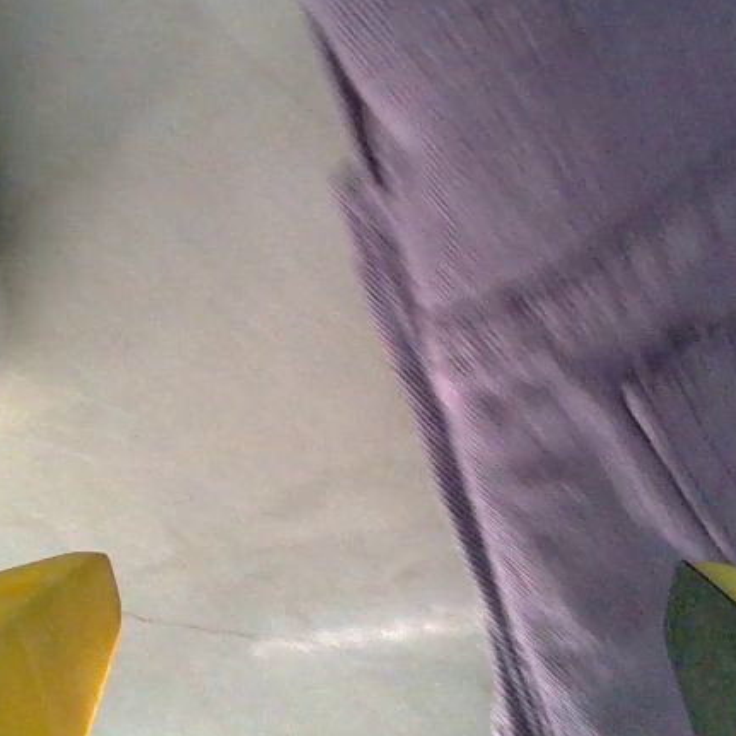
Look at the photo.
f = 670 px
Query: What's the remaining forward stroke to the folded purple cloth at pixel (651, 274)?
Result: around 0.07 m
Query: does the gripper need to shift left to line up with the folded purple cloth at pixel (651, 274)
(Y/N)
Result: N
